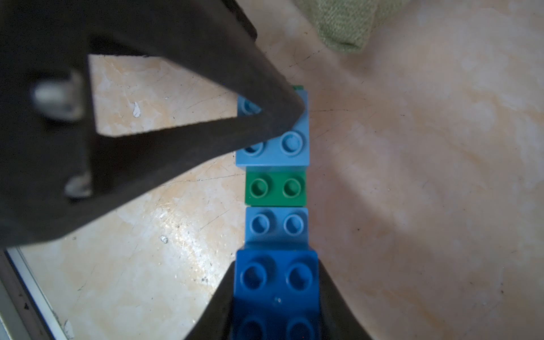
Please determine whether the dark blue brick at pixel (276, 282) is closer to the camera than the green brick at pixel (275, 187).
Yes

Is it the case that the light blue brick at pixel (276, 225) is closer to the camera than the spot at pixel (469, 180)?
Yes

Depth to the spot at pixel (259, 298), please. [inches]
I'd say 2.9 inches.

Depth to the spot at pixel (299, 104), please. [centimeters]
Approximately 8.0 centimeters.

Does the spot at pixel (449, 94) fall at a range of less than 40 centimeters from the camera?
Yes

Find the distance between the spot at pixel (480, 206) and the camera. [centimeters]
It's about 16.6 centimeters away.

